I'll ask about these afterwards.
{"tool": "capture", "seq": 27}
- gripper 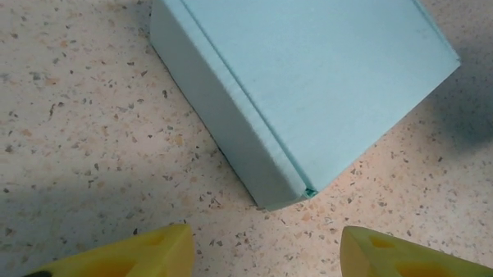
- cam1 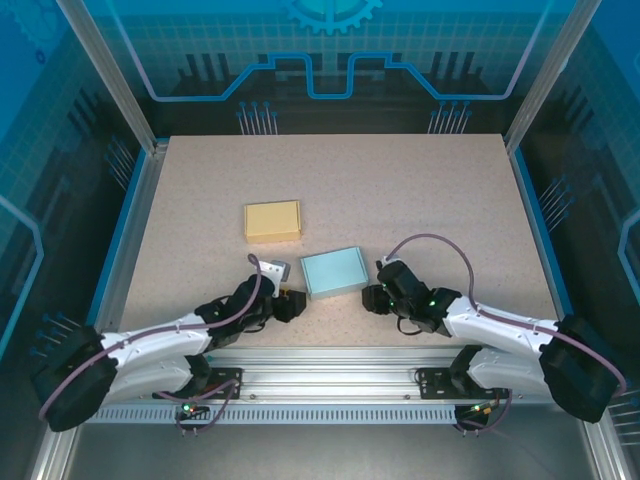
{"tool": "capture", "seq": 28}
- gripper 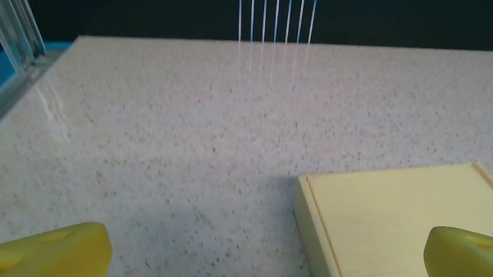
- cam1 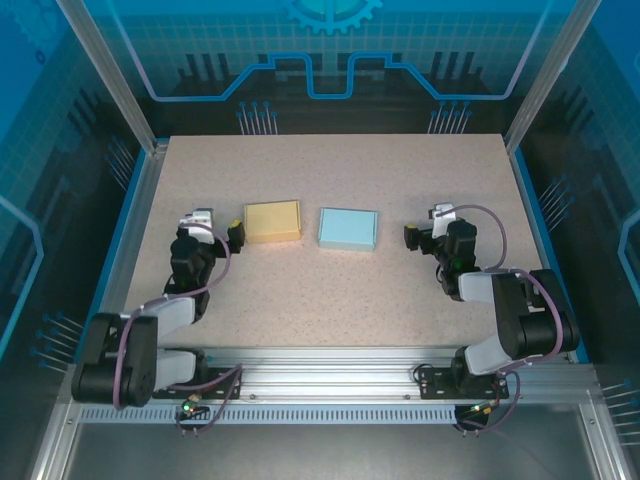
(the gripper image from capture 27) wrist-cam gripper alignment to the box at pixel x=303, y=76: right by 0.6 inches / up by 1.1 inches
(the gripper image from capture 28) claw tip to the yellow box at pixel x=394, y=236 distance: 5.6 inches
